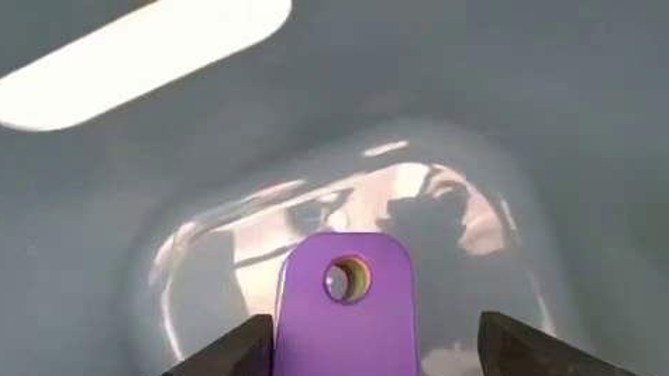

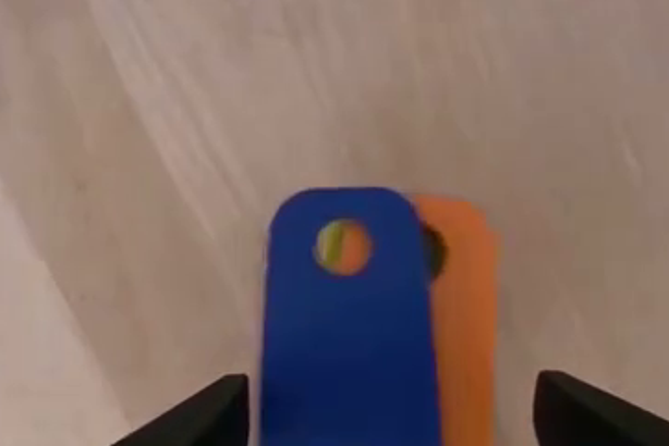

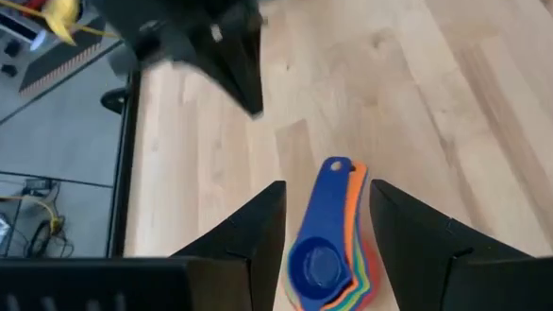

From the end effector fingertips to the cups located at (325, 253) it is 0.174 meters.
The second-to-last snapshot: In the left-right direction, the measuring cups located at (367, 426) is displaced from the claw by 0.006 meters to the left.
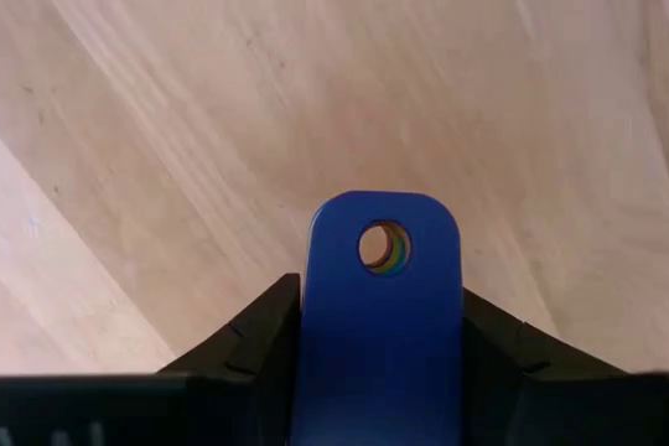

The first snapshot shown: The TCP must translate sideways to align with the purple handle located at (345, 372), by 0.008 meters to the left.
